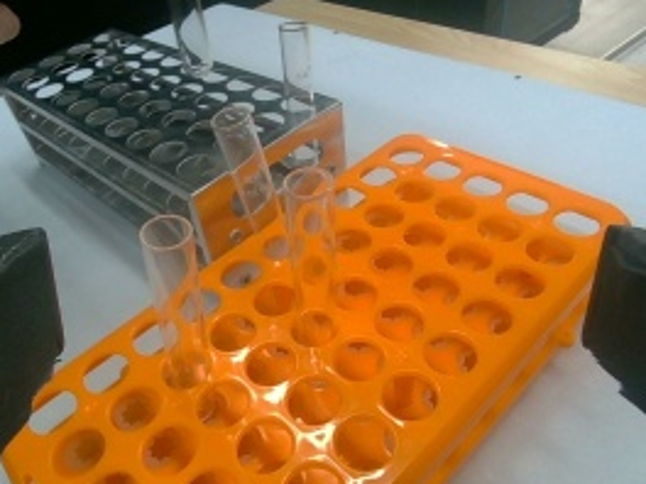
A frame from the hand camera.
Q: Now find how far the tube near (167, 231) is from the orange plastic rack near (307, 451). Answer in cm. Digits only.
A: 8.1
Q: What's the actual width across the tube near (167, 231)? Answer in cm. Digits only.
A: 1.4
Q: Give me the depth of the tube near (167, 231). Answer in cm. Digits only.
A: 15.5
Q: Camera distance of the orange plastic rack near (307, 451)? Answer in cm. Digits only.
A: 16.6
